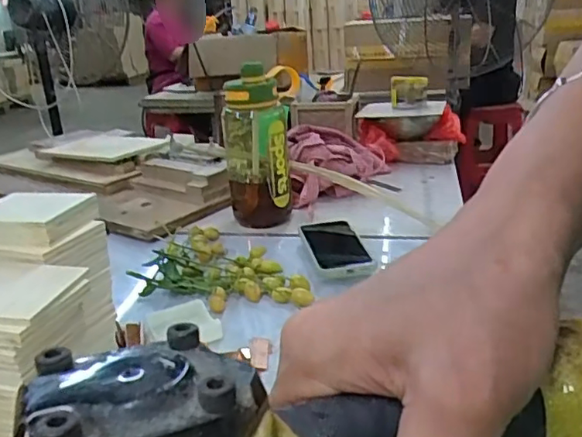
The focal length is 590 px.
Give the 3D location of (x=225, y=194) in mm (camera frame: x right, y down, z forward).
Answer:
(-115, -43, 1041)

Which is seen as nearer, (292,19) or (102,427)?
(102,427)

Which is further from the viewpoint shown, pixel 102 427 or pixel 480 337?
pixel 480 337

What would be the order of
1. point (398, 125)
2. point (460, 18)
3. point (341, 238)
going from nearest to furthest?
1. point (341, 238)
2. point (398, 125)
3. point (460, 18)

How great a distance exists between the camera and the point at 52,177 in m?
1.20

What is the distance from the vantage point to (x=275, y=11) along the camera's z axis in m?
2.57

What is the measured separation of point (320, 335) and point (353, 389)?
0.66 inches

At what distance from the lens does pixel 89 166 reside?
3.863 ft

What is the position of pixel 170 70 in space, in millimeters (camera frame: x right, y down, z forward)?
(-536, -656, 2636)

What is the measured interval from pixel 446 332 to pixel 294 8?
8.474ft

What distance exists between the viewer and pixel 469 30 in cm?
201.4

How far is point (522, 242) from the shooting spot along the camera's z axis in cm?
16.9

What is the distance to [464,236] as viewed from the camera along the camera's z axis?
0.18 metres

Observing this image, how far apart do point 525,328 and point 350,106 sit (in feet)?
3.79

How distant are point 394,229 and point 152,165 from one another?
1.634 feet

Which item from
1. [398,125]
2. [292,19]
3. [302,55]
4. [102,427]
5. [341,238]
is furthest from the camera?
[292,19]

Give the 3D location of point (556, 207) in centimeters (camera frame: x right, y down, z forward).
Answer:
(8.3, -0.4, 18.6)

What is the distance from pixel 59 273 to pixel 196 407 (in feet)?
1.14

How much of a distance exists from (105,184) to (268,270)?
491mm

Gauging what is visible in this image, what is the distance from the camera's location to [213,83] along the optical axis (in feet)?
6.99

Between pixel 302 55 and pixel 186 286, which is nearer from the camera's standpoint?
pixel 186 286

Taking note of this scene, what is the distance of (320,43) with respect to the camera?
2.64 metres

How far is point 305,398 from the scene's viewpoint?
16.4cm
